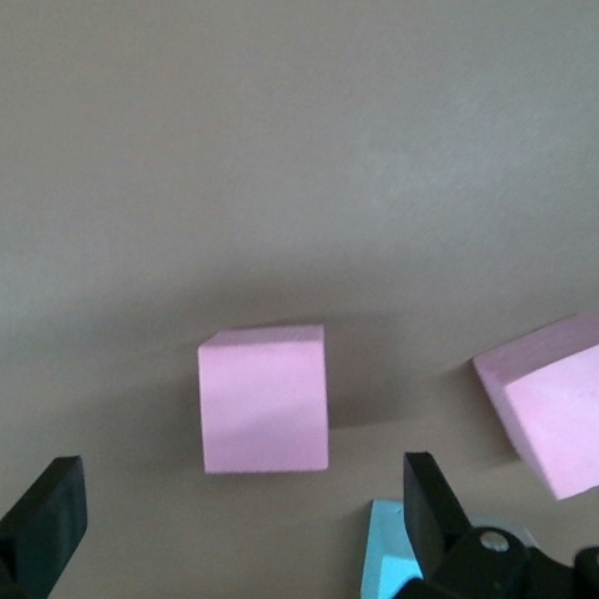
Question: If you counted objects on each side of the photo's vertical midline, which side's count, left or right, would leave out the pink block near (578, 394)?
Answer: Left.

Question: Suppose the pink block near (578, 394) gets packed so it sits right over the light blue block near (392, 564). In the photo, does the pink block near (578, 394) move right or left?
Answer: Left.

